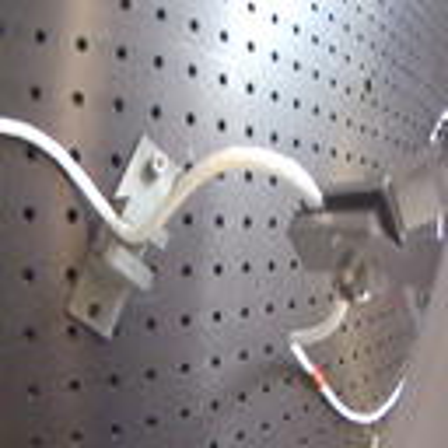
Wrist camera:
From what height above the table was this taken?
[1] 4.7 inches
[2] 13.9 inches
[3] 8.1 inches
3
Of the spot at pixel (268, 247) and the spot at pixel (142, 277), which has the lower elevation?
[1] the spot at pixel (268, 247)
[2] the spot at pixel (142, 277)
1
